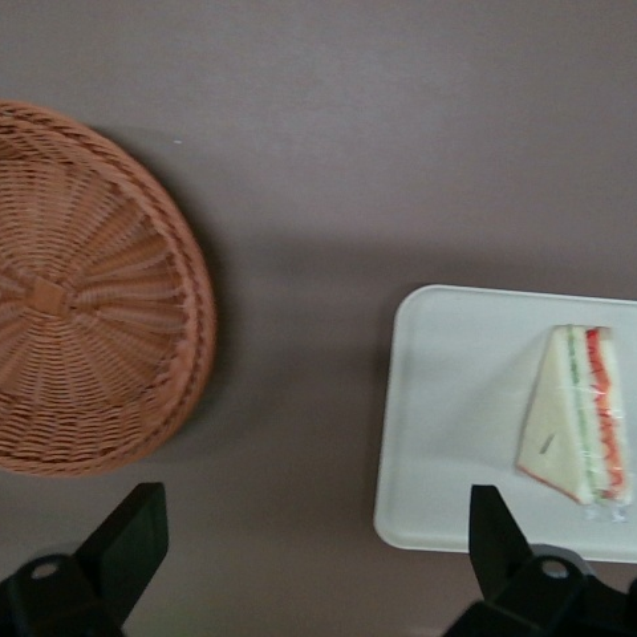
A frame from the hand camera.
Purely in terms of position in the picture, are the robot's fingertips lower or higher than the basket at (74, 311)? The robot's fingertips are lower in the picture.
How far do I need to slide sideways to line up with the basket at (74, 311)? 22.5 cm left to line up with the basket at (74, 311).
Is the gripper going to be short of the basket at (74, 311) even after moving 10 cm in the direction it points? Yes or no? Yes
